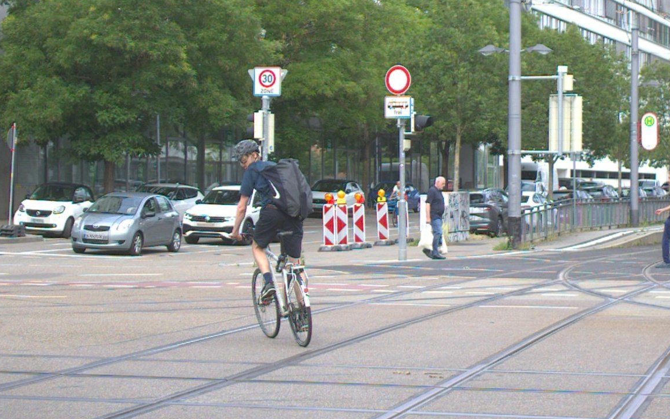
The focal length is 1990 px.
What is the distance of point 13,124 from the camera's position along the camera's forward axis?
5618 cm

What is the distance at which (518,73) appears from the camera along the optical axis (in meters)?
59.3

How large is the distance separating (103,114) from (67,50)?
2177 mm

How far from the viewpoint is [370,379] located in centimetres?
1552

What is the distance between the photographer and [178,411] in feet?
44.0

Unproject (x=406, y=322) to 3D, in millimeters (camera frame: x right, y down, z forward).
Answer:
(789, 1231, 21801)

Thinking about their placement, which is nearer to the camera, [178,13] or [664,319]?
[664,319]

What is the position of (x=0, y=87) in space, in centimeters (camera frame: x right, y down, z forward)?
(-1041, -378, 6211)

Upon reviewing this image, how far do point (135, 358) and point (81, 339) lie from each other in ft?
7.02

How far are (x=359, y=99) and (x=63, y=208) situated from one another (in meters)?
19.4

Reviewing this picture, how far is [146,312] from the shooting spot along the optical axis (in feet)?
76.7

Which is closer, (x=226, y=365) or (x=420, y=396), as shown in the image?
(x=420, y=396)

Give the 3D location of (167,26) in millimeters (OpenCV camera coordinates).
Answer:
(-4785, -5198, 57136)

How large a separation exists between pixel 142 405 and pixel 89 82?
152 feet

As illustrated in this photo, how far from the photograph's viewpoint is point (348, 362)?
17.0 metres

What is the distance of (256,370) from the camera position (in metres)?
16.3

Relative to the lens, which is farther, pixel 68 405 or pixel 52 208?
pixel 52 208

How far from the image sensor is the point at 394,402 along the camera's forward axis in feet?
45.8

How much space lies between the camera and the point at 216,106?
201 ft

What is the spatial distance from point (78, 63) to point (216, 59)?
13.8 ft

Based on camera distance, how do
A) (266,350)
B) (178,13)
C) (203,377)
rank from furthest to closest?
(178,13) → (266,350) → (203,377)

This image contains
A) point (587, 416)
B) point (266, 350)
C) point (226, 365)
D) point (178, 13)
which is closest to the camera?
point (587, 416)

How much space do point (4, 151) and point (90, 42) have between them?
642 cm
